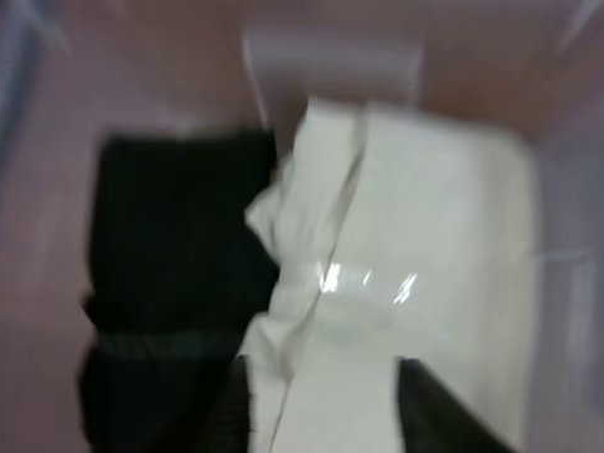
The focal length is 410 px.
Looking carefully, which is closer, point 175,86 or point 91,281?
point 91,281

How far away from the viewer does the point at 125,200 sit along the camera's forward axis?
230 mm

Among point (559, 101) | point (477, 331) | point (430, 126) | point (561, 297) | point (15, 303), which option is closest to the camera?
point (477, 331)

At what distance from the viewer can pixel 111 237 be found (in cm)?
23.1

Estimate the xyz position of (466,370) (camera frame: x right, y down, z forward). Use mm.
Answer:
(76, 67, 183)

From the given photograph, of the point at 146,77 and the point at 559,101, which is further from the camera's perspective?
the point at 146,77

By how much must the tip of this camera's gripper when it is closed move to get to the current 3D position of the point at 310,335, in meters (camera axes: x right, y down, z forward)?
(-0.003, 0.018, 0.103)

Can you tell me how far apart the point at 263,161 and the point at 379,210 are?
76mm

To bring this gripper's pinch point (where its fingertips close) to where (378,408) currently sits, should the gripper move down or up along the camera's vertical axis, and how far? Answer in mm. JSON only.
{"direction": "down", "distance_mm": 48}

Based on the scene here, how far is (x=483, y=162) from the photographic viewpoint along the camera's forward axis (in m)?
0.204

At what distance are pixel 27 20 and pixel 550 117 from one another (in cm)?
42.9

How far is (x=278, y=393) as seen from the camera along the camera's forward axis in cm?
18.9

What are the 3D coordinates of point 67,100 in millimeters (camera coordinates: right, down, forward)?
(-188, -102, 341)

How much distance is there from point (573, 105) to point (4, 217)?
0.432 meters

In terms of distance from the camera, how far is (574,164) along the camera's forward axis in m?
0.268

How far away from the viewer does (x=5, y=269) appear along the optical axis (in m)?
0.320

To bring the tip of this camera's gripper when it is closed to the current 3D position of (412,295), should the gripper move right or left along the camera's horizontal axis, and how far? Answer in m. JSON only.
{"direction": "right", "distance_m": 0.046}

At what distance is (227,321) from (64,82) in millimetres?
258

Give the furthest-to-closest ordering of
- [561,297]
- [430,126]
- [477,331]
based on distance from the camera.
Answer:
[561,297], [430,126], [477,331]

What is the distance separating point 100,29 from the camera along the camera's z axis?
349 millimetres

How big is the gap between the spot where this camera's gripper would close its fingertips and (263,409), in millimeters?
109

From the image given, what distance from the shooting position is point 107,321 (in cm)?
23.4

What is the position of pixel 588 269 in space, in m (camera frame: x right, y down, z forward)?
(0.189, 0.029, 0.254)

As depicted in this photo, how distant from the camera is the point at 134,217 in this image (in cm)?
22.8

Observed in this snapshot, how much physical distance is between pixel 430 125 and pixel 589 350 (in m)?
0.180

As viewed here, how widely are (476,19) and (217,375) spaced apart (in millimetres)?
305
